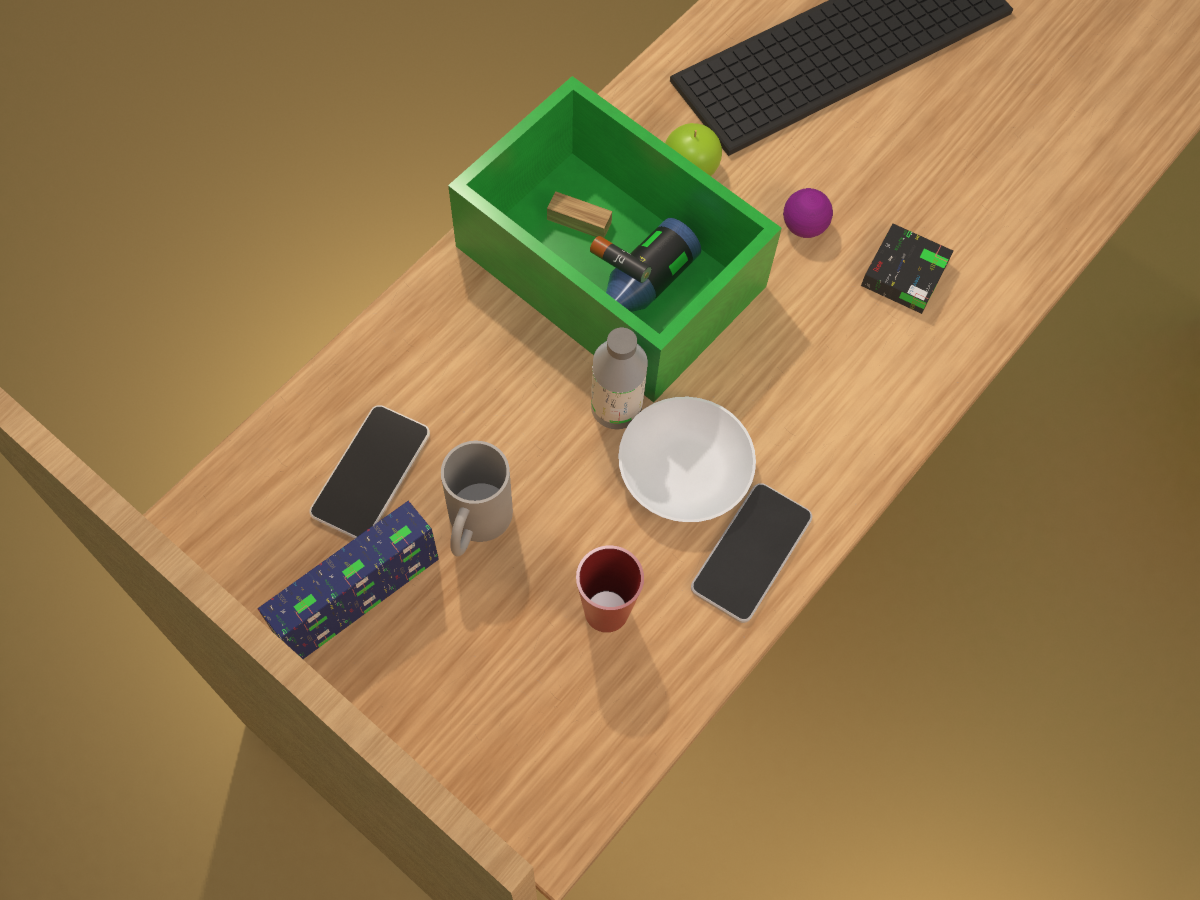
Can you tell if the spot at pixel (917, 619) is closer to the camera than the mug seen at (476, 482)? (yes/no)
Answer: No.
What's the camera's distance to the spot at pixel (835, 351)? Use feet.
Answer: The camera is separated from the spot at pixel (835, 351) by 5.1 feet.
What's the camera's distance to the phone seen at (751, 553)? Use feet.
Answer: The camera depth at the phone seen at (751, 553) is 4.7 feet.
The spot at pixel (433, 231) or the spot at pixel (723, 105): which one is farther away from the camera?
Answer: Given the spot at pixel (433, 231) and the spot at pixel (723, 105), the farther one from the lens is the spot at pixel (433, 231).
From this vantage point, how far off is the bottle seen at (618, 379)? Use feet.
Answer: The bottle seen at (618, 379) is at a depth of 4.6 feet.
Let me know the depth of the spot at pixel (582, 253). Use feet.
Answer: The camera depth at the spot at pixel (582, 253) is 5.2 feet.
